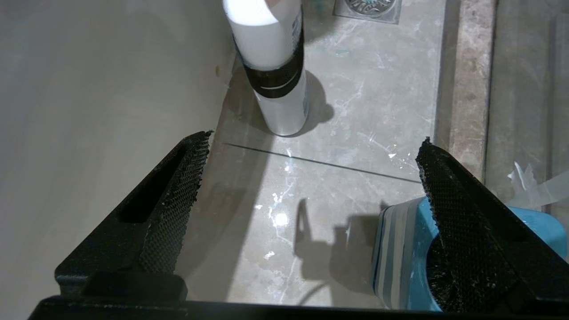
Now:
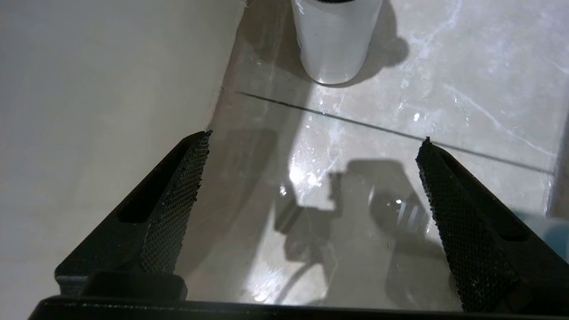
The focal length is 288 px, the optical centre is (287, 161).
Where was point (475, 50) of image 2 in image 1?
[375, 110]
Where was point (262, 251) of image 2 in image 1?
[245, 251]
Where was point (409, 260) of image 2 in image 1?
[344, 248]
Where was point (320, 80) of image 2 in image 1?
[278, 133]
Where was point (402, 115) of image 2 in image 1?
[333, 153]
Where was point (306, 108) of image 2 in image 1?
[270, 152]
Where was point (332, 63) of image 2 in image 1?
[282, 123]
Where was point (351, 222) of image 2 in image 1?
[304, 225]
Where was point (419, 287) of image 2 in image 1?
[353, 266]
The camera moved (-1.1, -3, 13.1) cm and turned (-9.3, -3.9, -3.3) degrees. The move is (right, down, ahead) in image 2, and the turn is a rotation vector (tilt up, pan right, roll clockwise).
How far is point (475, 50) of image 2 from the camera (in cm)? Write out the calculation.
Same point in image 1: (375, 110)
Lens distortion: small
With the camera's turn undone = (375, 110) rotated by (9.3, 3.9, 3.3) degrees = (406, 64)
Shift in x = 406 - 475 = -69 px
Pixels from centre = 406 - 287 = 119 px
Depth = (focal length · move right - pixels from centre · move ahead) / shift = (288 · (-1.1) - 119 · 13.1) / (-69) = (-316.8 - 1558.9) / (-69) = -1875.7 / (-69) = 27.2 cm
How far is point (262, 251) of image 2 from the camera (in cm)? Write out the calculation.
Same point in image 1: (245, 251)
Lens distortion: small
With the camera's turn undone = (245, 251) rotated by (9.3, 3.9, 3.3) degrees = (262, 199)
Shift in y = 199 - 251 = -52 px
Pixels from centre = 199 - 161 = 38 px
Depth = (focal length · move down - pixels from centre · move ahead) / shift = (288 · (-3) - 38 · 13.1) / (-52) = (-864 - 497.8) / (-52) = -1361.8 / (-52) = 26.2 cm
